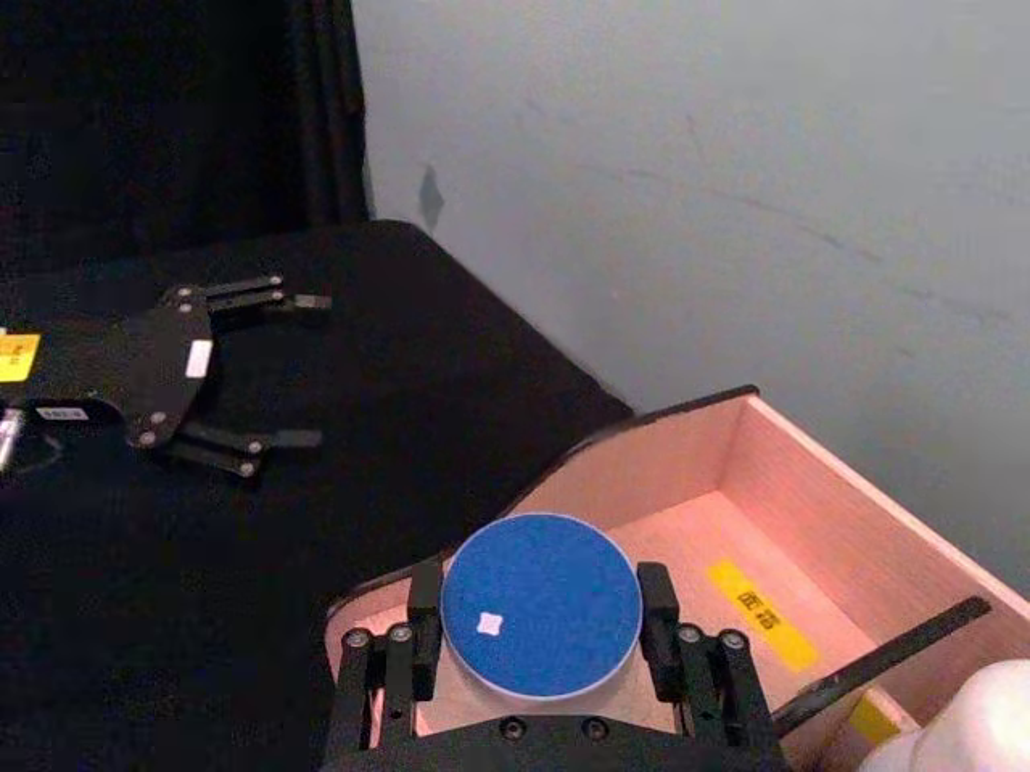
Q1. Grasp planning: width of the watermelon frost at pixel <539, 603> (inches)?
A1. 1.8

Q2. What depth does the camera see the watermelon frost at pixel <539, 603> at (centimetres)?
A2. 14.7

